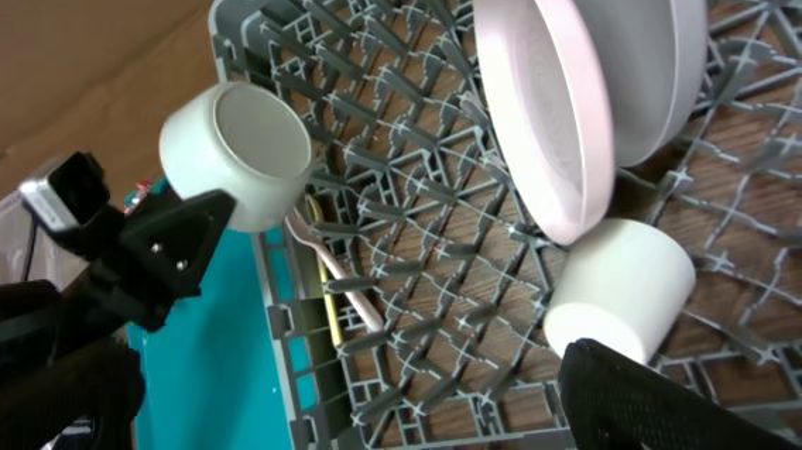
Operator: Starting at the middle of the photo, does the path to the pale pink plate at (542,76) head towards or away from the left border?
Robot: away from
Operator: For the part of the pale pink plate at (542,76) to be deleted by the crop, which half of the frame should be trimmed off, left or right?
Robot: right
